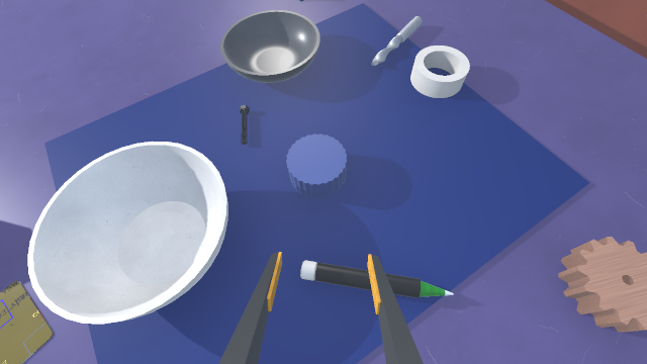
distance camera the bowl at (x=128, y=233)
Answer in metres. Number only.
0.22

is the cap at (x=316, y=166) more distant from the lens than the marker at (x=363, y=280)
yep

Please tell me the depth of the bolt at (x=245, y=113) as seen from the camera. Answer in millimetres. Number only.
273

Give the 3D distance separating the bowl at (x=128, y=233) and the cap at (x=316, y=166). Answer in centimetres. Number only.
14

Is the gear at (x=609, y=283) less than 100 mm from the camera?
nope

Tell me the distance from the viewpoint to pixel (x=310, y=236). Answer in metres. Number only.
0.22

